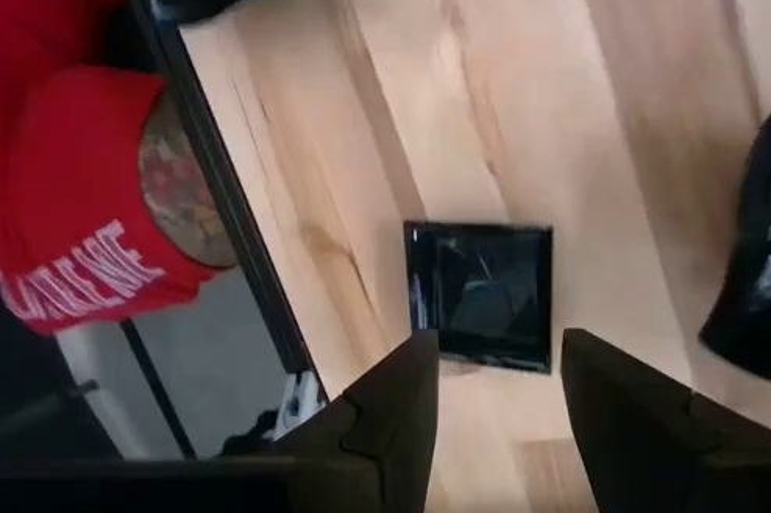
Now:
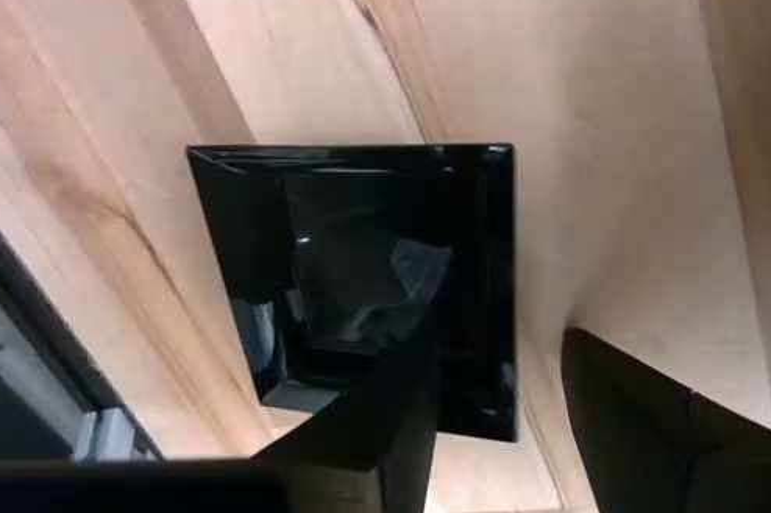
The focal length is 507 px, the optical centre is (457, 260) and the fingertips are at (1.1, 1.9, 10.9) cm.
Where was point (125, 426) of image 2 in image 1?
[315, 384]
